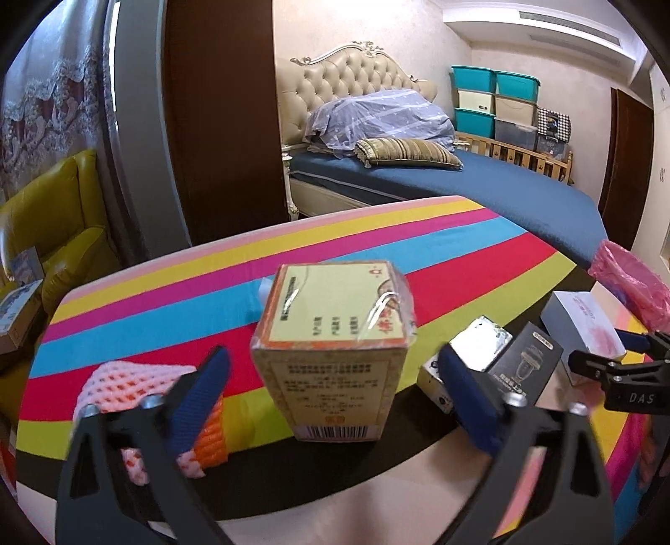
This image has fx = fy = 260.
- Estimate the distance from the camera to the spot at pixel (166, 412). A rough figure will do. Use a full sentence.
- From the viewpoint of this photo, the spot at pixel (166, 412) is 6 cm away.
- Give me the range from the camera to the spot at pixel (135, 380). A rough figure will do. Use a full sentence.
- From the lens, the spot at pixel (135, 380) is about 12 cm away.
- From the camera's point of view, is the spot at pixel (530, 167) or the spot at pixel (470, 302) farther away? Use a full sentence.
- Between the spot at pixel (530, 167) and the spot at pixel (470, 302), the one that lies farther from the camera is the spot at pixel (530, 167).
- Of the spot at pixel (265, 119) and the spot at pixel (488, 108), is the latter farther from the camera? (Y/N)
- Y
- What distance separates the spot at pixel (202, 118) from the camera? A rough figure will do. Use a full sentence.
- Seen from the camera, the spot at pixel (202, 118) lies at a depth of 43 cm.
